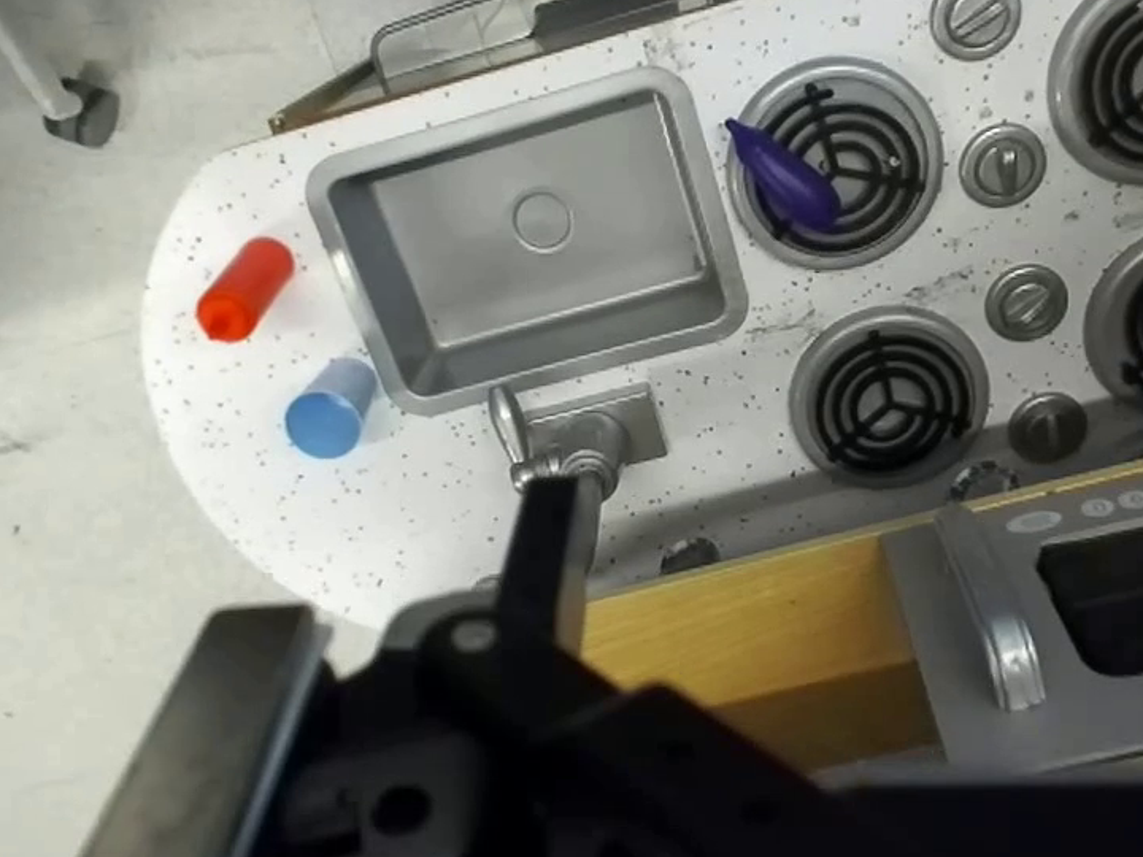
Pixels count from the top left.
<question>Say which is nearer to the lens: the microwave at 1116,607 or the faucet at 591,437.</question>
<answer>The microwave.</answer>
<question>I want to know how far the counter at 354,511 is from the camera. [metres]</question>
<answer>0.808 metres.</answer>
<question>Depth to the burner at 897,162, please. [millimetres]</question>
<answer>733 millimetres.</answer>
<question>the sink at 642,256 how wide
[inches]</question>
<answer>6.9 inches.</answer>
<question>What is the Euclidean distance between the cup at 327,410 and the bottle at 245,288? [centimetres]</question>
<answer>8.6 centimetres.</answer>
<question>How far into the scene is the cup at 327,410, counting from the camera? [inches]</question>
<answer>27.8 inches.</answer>
